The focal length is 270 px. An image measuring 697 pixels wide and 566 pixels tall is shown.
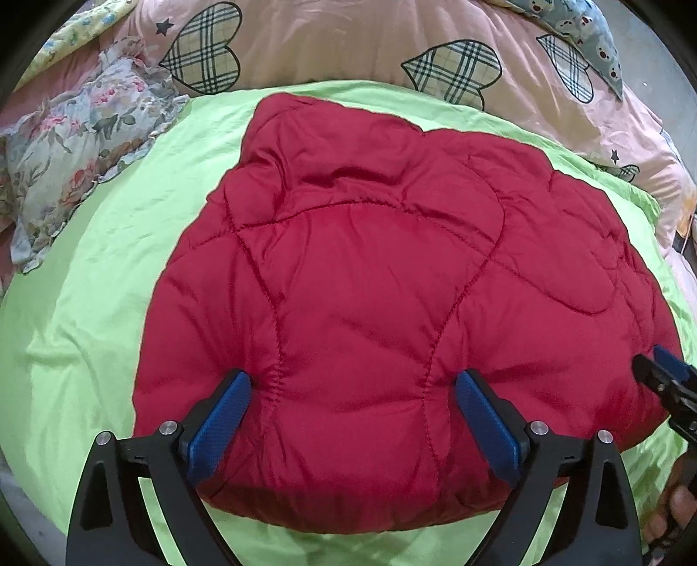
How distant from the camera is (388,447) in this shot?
97 millimetres

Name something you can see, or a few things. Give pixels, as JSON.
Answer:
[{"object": "floral ruffled pillow", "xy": [73, 144]}, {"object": "pink duvet", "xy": [340, 39]}, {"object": "lime-green sheet", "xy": [87, 330]}]

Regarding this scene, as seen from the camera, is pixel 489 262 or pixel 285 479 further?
pixel 489 262

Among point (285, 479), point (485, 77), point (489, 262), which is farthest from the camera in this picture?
point (485, 77)

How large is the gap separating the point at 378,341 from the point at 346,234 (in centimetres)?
5.4

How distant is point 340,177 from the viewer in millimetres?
147

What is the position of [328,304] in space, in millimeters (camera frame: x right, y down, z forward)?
(-10, 7, 116)

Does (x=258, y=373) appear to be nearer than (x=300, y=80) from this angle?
Yes

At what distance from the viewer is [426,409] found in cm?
10.5

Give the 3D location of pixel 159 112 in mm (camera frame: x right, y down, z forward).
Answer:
(-347, -319, 317)

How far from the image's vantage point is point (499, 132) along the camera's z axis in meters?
0.366

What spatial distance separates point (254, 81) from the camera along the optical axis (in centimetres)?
37.9

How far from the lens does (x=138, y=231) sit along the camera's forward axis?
0.240m

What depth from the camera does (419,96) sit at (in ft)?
1.198

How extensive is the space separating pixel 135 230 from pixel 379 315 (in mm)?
307

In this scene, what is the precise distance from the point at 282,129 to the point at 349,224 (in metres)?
0.089

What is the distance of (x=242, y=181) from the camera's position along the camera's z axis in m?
0.140

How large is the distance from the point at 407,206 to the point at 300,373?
0.101 metres
